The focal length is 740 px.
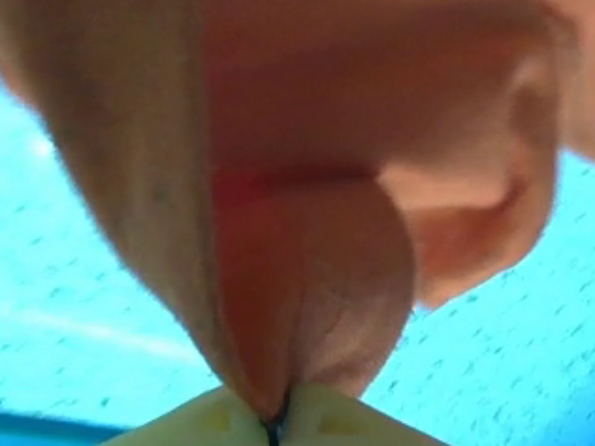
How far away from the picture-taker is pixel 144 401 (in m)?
0.245

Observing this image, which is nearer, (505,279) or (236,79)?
(236,79)

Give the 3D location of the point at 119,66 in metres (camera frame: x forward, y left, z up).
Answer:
(0.107, 0.027, 0.023)

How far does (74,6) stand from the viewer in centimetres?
10.9

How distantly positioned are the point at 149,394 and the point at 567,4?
172mm

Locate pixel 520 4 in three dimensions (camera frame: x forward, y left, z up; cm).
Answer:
(17.9, -5.5, 5.4)

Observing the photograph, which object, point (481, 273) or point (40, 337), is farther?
point (481, 273)

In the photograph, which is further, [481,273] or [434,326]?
[434,326]

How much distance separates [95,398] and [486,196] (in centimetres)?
13.5

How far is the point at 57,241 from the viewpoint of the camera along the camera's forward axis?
18.2cm

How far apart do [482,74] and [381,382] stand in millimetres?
150

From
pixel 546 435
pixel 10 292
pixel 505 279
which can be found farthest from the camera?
pixel 546 435

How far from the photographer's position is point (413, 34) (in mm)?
174

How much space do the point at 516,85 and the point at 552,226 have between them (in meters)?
0.089

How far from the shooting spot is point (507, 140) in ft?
0.645

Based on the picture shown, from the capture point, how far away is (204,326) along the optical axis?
91 millimetres

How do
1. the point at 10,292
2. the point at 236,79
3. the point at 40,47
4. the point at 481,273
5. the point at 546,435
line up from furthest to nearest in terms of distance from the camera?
the point at 546,435, the point at 481,273, the point at 10,292, the point at 236,79, the point at 40,47

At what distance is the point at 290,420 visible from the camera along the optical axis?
0.081 m

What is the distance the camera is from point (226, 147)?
0.171 meters

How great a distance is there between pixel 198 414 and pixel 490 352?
0.821 feet

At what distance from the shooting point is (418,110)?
0.183 meters

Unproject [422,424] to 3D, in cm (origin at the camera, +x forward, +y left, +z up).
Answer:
(33.8, -5.5, -8.9)

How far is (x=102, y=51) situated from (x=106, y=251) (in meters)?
0.091
